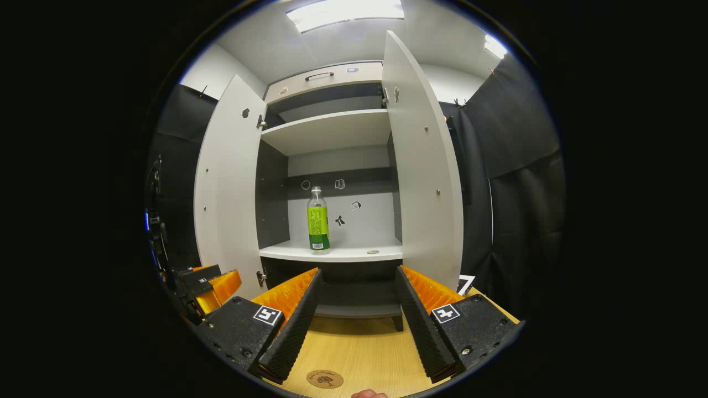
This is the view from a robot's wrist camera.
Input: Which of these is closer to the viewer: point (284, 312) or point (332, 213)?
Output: point (284, 312)
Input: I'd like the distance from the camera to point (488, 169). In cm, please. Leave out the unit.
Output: 90.8
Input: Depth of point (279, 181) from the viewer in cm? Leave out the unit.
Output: 65.2
